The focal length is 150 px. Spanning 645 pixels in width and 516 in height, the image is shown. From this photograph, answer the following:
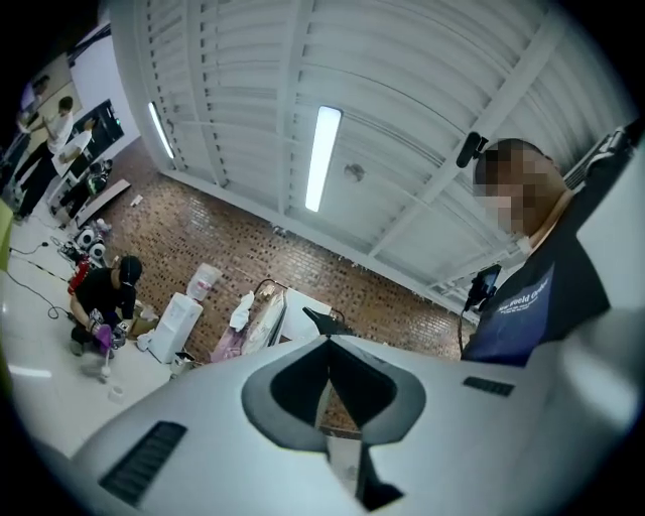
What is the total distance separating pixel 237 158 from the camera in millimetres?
2106

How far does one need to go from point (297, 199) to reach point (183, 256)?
2.091m

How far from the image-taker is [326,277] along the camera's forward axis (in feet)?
7.462

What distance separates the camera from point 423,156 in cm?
121.2

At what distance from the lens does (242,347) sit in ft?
4.245

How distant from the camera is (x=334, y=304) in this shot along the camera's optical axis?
6.967 ft

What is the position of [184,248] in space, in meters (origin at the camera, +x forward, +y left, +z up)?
(1.933, 2.265, 0.173)

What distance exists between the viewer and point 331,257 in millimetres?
2438

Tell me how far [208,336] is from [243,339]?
0.707 meters

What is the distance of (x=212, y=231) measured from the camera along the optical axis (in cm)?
216.2

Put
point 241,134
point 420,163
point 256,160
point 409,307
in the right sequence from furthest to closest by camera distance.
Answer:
point 409,307 → point 256,160 → point 241,134 → point 420,163

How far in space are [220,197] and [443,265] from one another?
430.7 cm

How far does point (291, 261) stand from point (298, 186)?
117.3 cm

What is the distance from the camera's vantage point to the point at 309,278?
87.01 inches

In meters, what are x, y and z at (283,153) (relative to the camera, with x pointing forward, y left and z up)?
(1.622, 0.518, 1.302)

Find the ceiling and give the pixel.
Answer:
[403, 92]

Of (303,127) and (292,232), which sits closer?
(303,127)

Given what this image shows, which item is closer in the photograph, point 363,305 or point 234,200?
point 363,305
